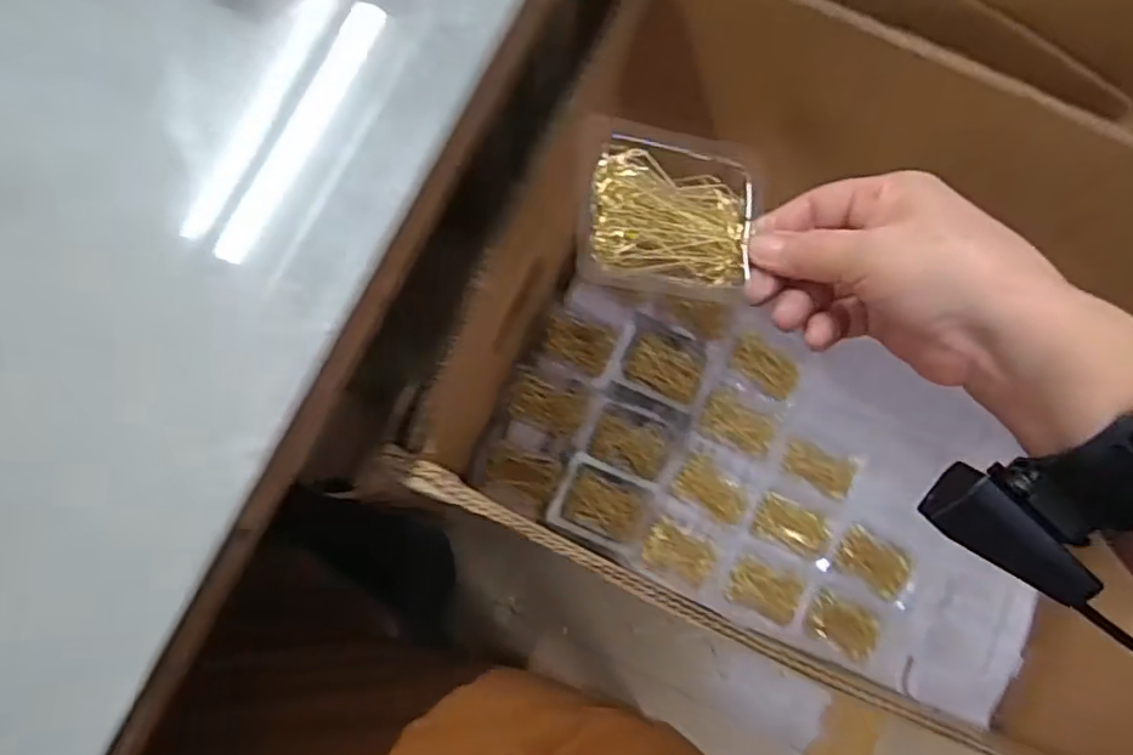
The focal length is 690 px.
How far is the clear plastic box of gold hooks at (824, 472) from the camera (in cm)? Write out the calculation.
Edges: (783, 454), (852, 484)
Physical size ~ 7.6 cm
Size in the image = sqrt((852 - 783)**2 + (484 - 454)**2) = 75 px
Depth = focal length * physical size / size in the image = 690 * 7.6 / 75 = 69.9 cm
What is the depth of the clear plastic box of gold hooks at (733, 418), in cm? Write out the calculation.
Edges: (704, 406), (774, 438)
Physical size ~ 7.7 cm
Size in the image = sqrt((774 - 704)**2 + (438 - 406)**2) = 77 px
Depth = focal length * physical size / size in the image = 690 * 7.7 / 77 = 69.0 cm
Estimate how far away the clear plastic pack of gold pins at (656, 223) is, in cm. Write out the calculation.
Edges: (659, 130), (659, 292)
Physical size ~ 7.3 cm
Size in the image = 292 - 130 = 162 px
Depth = focal length * physical size / size in the image = 690 * 7.3 / 162 = 31.1 cm
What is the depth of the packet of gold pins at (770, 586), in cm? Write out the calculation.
Edges: (730, 572), (800, 605)
Physical size ~ 7.6 cm
Size in the image = sqrt((800 - 730)**2 + (605 - 572)**2) = 77 px
Depth = focal length * physical size / size in the image = 690 * 7.6 / 77 = 68.1 cm
